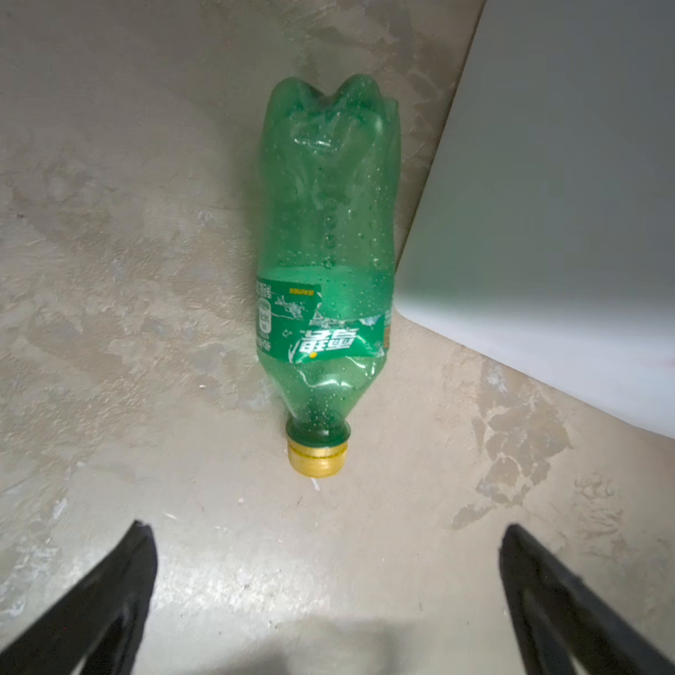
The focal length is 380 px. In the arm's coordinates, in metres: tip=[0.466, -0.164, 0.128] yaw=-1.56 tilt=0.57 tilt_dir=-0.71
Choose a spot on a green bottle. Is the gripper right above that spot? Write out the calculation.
Green bottle: pixel (332, 139)
Going straight down, the gripper lands at: (241, 423)
Error right in the picture ≈ 0.024 m
Error up in the picture ≈ 0.114 m
Picture right, in the arm's axes = (cos(yaw), sin(yaw)) = (cos(-1.56), sin(-1.56)) = (0.011, -1.000)
Picture up, in the arm's axes = (-sin(yaw), cos(yaw)) = (1.000, 0.011)
Move = error right * picture right + error up * picture up = 0.024 * (0.011, -1.000) + 0.114 * (1.000, 0.011) = (0.114, -0.023) m
New position = tip + move = (0.466, -0.164) + (0.114, -0.023) = (0.580, -0.187) m
Distance to move = sqrt(0.114^2 + (-0.023)^2) = 0.116 m
Lined up (within 0.02 m)? 0.116 >= 0.02, so no
